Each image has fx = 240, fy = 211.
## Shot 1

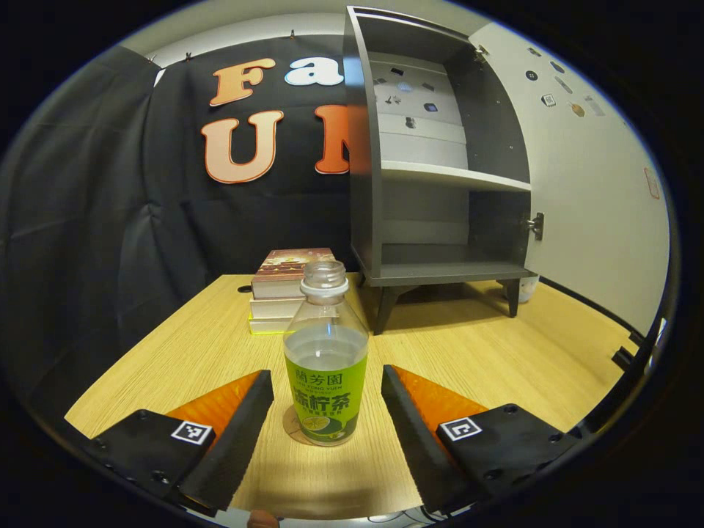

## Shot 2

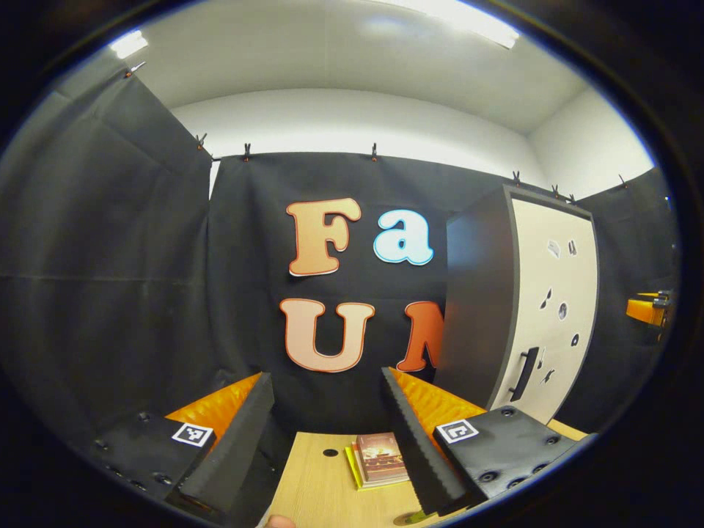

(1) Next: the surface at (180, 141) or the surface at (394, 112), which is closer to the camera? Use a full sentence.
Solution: From the camera's viewpoint, the closer of the surface at (180, 141) and the surface at (394, 112) is the surface at (180, 141).
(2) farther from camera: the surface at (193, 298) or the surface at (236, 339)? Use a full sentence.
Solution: For the surface at (193, 298) versus the surface at (236, 339), the deeper object is the surface at (236, 339).
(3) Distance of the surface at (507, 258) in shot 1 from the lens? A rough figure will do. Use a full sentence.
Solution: The camera is separated from the surface at (507, 258) in shot 1 by 478 millimetres.
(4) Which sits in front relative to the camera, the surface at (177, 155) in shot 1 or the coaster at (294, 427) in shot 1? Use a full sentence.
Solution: Depth-wise, of the surface at (177, 155) in shot 1 and the coaster at (294, 427) in shot 1, the nearer is the coaster at (294, 427) in shot 1.
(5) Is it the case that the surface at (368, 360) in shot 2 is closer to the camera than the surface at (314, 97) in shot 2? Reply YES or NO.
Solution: YES.
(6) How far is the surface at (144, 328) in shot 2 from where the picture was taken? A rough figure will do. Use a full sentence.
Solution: The surface at (144, 328) in shot 2 sits 406 millimetres from the camera.
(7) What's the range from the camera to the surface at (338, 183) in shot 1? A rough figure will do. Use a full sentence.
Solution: From where the picture was taken, the surface at (338, 183) in shot 1 is about 740 millimetres away.
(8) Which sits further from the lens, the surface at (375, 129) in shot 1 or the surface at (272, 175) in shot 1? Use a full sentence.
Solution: Between the surface at (272, 175) in shot 1 and the surface at (375, 129) in shot 1, the object deeper in the scene is the surface at (272, 175) in shot 1.
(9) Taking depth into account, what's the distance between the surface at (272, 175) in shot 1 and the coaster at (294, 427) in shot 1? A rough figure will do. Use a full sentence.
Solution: A string stretched from the surface at (272, 175) in shot 1 to the coaster at (294, 427) in shot 1 would measure 794 millimetres.
